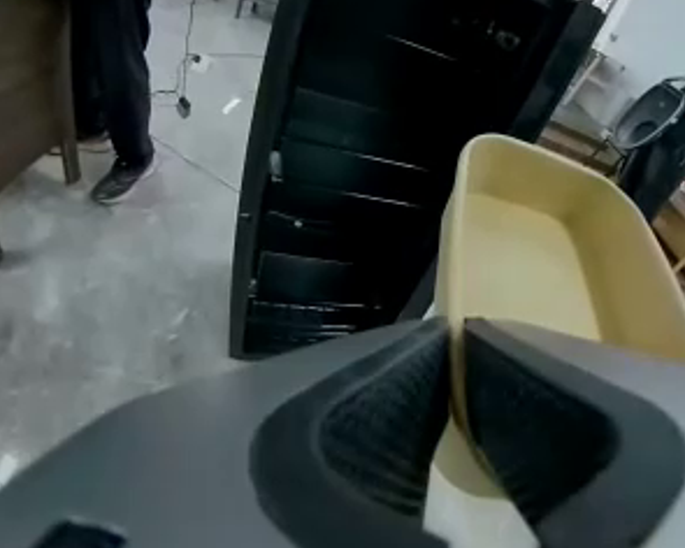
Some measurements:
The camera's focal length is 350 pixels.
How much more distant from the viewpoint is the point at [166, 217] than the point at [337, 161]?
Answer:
around 651 millimeters
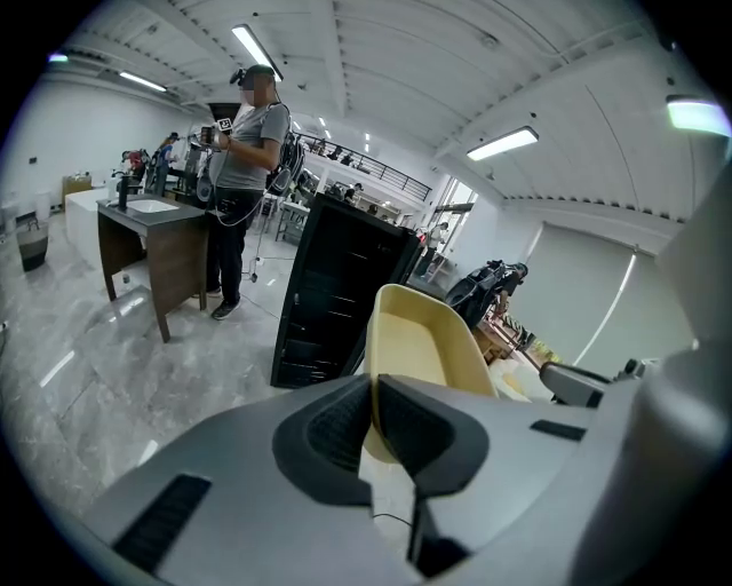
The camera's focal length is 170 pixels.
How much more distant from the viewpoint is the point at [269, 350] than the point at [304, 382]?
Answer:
around 158 millimeters
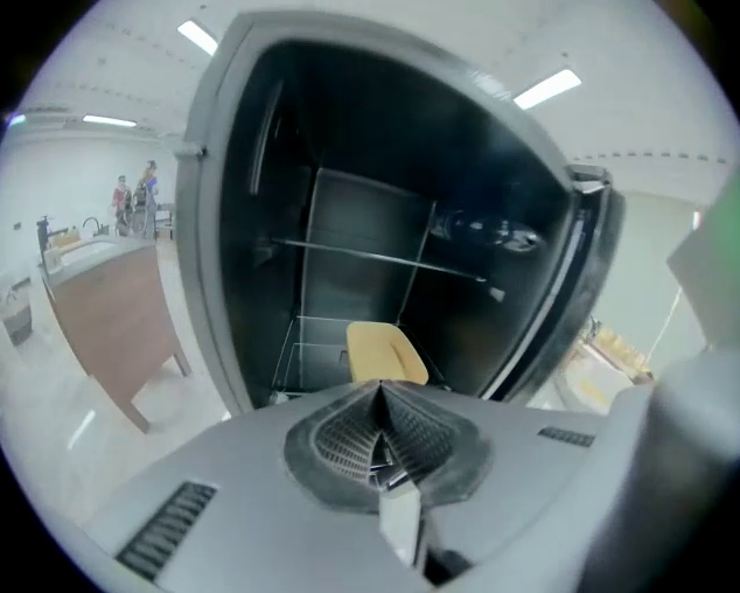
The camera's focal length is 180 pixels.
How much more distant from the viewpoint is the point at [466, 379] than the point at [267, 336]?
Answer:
around 55 millimeters
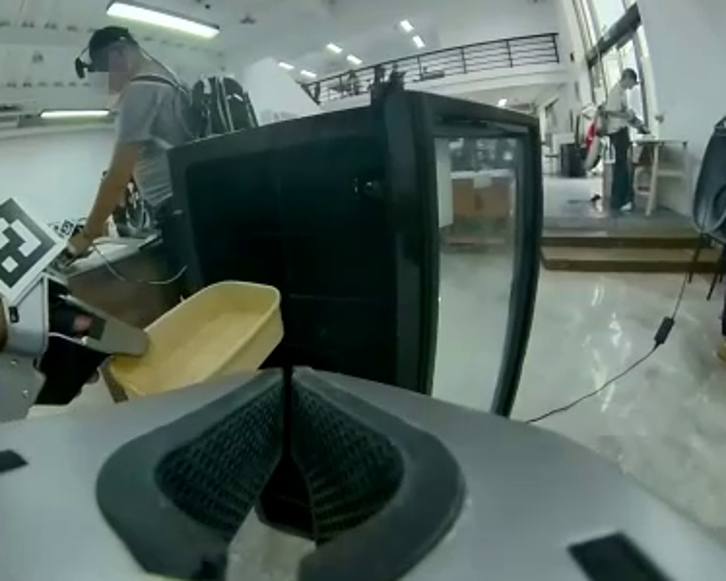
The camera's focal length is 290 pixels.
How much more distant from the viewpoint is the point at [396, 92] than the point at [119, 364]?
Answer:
around 40 millimeters
